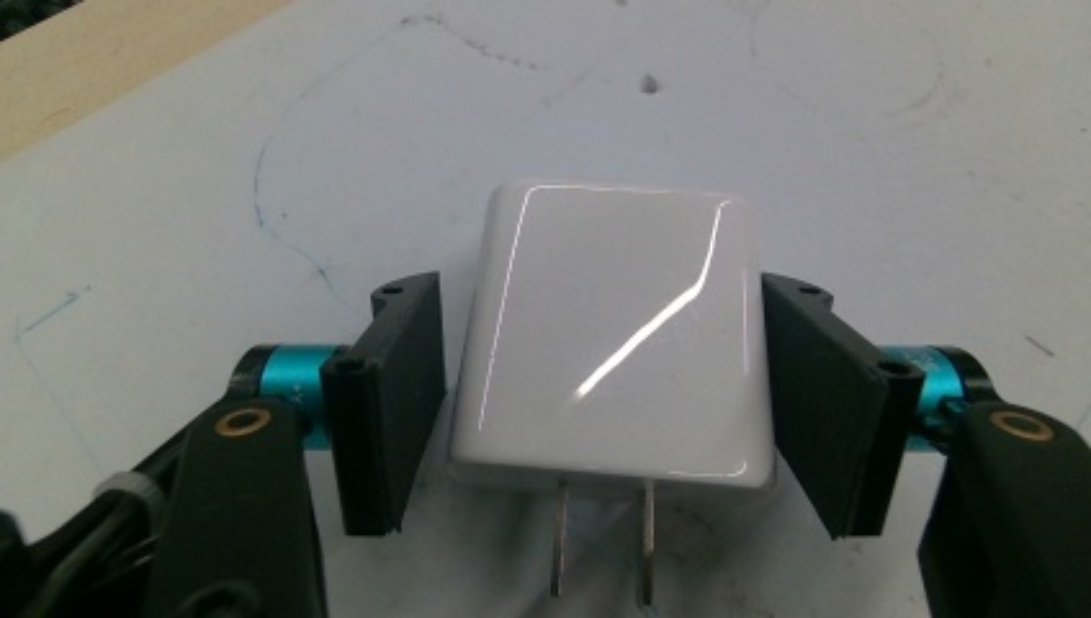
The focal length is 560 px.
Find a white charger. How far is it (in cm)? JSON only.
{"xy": [613, 348], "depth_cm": 7.8}
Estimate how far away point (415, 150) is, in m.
0.132
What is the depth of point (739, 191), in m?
0.126
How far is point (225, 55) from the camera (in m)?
0.148
